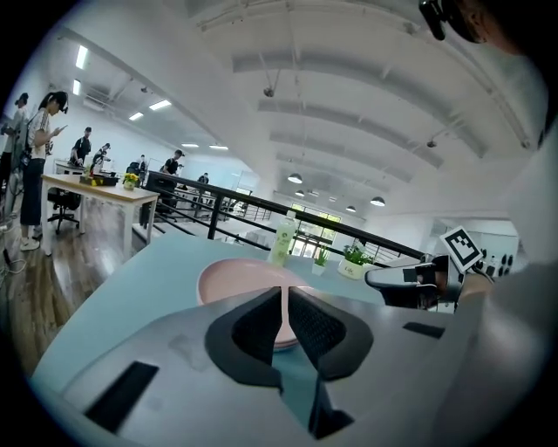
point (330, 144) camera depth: 3.84 m.
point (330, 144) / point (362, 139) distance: 1.07 m.
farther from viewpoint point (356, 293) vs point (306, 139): Point (306, 139).
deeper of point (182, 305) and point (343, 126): Point (343, 126).
